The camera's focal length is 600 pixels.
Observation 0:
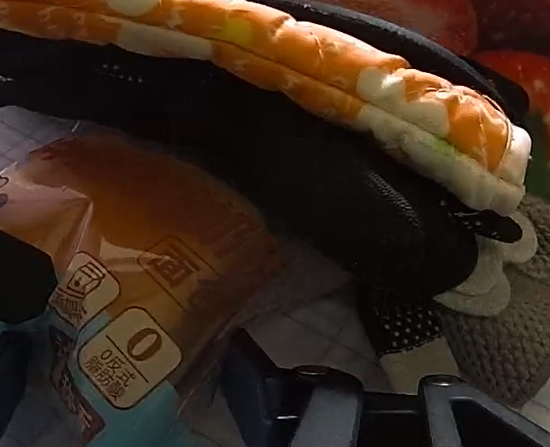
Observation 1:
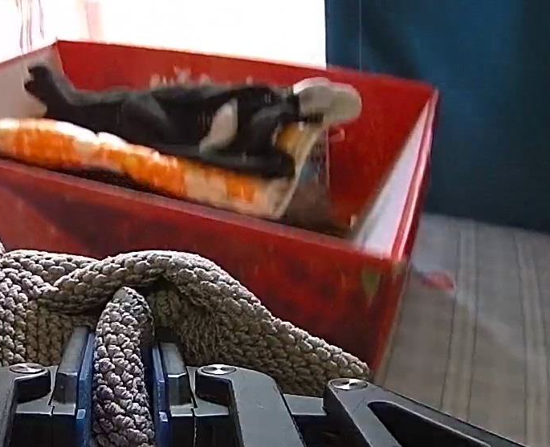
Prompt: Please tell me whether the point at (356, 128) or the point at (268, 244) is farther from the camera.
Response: The point at (356, 128)

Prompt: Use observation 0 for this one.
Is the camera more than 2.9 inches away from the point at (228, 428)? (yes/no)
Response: Yes

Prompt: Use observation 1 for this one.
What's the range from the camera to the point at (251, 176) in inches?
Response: Approximately 11.3 inches

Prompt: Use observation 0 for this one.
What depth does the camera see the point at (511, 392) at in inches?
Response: Approximately 6.7 inches

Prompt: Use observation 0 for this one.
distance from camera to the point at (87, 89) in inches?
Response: Approximately 6.2 inches

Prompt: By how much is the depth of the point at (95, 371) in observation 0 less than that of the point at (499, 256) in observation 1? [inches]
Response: 13.5 inches

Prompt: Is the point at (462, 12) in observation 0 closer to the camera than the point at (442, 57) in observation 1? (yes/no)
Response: Yes

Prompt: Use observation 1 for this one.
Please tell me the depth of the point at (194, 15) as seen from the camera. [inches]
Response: Approximately 78.9 inches

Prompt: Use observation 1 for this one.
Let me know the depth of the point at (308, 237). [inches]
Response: Approximately 7.8 inches

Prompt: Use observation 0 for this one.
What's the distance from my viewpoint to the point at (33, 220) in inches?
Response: Approximately 5.7 inches

